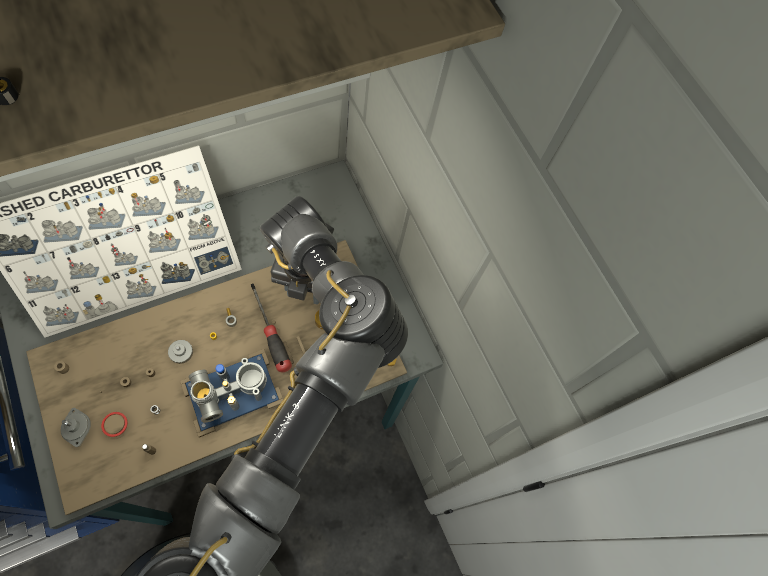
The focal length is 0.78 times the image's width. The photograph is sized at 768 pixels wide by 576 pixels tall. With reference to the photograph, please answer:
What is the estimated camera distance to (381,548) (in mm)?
1978

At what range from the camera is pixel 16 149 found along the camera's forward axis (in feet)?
1.739

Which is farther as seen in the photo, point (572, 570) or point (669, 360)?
point (572, 570)

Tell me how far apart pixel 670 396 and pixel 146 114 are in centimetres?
57.1

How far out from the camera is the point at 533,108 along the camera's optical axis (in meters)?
0.673

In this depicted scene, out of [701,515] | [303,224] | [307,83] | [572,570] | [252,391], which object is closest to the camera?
[307,83]

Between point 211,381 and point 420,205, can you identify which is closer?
point 420,205

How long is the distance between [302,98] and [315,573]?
1.476 meters

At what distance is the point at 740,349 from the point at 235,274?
3.433ft

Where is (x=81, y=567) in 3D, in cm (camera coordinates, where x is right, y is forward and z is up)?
(-94.0, 187.8, -86.9)

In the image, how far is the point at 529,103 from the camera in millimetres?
677

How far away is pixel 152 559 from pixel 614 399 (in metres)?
0.554

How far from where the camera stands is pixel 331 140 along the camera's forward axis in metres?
1.403

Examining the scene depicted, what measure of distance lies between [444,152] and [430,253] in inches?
10.58

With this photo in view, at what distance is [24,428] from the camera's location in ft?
4.561

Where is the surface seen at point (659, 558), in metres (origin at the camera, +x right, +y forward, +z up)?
(0.347, 0.761, -0.341)

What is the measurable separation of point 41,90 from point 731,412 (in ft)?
2.253

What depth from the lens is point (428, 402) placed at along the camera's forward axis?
1.578 m

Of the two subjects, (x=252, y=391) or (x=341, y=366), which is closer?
(x=341, y=366)

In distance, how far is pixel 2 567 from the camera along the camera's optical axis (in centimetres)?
155.7

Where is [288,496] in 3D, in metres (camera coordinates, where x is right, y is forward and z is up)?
(-0.110, 0.695, -0.240)

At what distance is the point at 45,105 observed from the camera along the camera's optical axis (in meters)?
0.551

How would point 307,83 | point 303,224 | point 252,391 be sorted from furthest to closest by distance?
point 252,391, point 303,224, point 307,83
